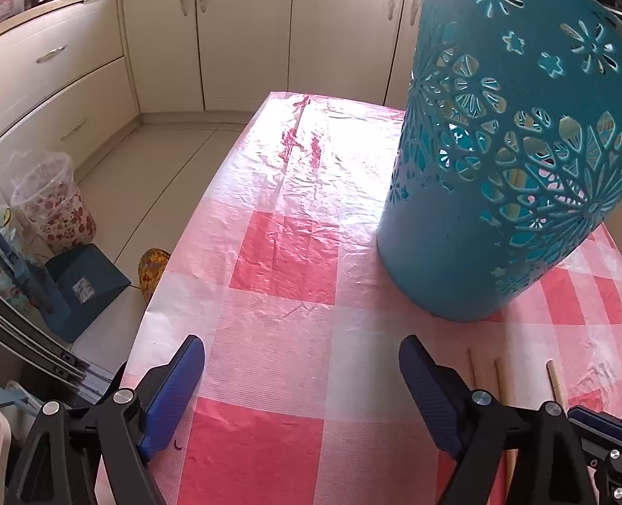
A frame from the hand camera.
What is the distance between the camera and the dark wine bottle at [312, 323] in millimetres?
not in the image
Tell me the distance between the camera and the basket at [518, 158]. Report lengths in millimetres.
67
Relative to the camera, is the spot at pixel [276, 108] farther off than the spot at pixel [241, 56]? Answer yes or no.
no
